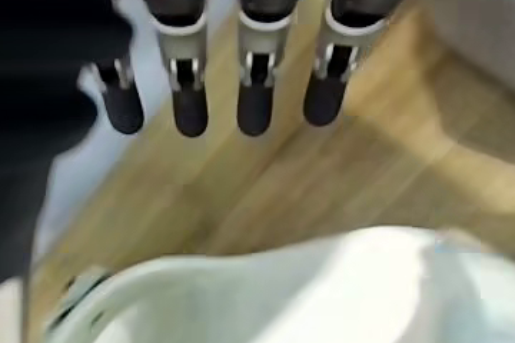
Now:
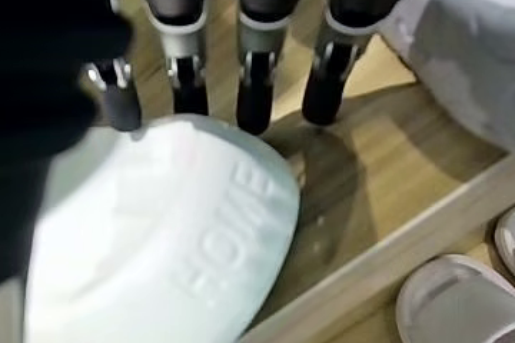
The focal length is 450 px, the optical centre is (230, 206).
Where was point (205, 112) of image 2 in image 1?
on the gripper
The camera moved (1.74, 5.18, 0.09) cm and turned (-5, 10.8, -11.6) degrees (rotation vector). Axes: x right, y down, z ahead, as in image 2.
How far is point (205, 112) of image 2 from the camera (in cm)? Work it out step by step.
Same point in image 1: it moves with the camera, so can't triangulate
Estimated depth ~ 16.6 cm
